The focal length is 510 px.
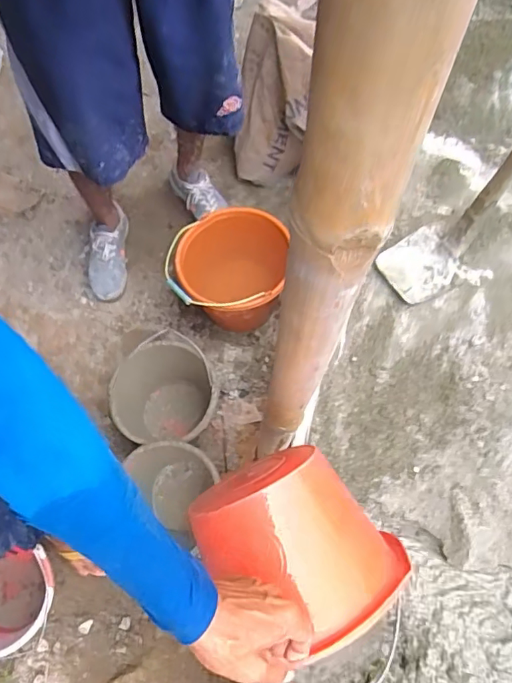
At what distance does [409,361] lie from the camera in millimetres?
1230

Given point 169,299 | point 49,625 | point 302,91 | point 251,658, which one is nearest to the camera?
point 251,658

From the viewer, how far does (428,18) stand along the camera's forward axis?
0.614 ft

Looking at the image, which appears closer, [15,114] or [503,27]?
[503,27]

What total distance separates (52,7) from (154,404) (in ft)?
2.56

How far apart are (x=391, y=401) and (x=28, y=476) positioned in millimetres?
910

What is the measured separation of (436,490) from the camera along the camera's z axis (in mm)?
986

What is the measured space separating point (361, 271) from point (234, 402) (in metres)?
0.95

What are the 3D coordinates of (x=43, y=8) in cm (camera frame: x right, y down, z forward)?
(-32.3, -49.8, 84.3)

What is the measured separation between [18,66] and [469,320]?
108.9 cm

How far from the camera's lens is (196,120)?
3.598ft

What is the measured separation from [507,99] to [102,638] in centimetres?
171.6

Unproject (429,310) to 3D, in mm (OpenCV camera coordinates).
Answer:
(428, -69, 1295)

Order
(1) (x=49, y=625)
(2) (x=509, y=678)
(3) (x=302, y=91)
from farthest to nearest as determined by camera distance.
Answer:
(3) (x=302, y=91) > (1) (x=49, y=625) > (2) (x=509, y=678)

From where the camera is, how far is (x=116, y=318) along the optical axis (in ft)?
4.50

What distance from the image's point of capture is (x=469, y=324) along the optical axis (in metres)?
1.29

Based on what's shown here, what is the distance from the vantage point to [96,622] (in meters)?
1.06

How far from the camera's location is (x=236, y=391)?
1.26 meters

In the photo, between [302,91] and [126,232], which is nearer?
[302,91]

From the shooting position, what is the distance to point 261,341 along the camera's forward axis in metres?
1.33

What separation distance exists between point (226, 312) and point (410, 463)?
51.8 cm

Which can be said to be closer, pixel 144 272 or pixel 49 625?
pixel 49 625

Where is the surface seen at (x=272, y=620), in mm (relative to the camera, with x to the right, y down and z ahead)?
(13, 220, 382)
